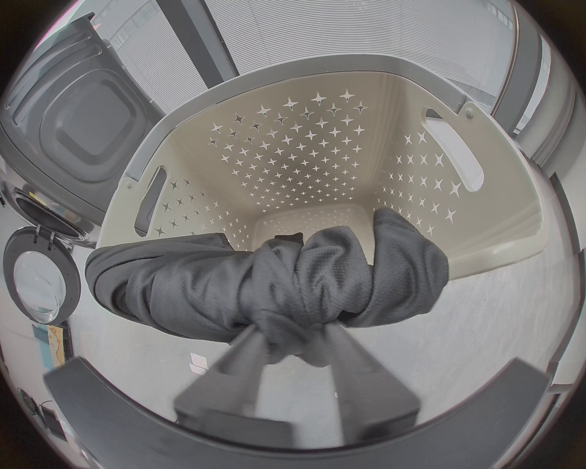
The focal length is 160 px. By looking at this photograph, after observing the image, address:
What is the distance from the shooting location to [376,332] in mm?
306

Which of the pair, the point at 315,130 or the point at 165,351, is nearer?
the point at 315,130

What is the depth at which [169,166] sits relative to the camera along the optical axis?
0.199m

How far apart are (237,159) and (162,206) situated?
158mm

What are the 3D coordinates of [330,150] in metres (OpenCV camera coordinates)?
(0.067, -0.150, 0.264)

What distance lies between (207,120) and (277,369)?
0.536 metres

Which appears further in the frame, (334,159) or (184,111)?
(334,159)

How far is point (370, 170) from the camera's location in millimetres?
285

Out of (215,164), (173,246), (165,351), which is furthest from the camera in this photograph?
(165,351)

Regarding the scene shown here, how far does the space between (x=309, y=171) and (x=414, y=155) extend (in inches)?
7.77

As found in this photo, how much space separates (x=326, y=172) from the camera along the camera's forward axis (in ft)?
1.029

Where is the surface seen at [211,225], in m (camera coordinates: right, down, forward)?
(-0.164, -0.017, 0.295)

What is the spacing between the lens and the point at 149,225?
16.7 cm

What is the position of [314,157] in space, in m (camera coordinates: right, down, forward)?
(0.040, -0.143, 0.280)

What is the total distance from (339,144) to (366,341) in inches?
16.51

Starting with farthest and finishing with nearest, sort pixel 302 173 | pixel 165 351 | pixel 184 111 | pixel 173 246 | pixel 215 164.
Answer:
pixel 165 351 > pixel 302 173 > pixel 215 164 > pixel 184 111 > pixel 173 246

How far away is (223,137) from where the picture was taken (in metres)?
0.228

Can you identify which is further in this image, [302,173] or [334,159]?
[302,173]

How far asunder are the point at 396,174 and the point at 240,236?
364 mm

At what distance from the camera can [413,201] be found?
19.7 cm

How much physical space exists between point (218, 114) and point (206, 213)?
0.583ft

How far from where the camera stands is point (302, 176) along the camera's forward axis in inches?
12.91

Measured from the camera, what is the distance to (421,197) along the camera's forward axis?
7.02 inches
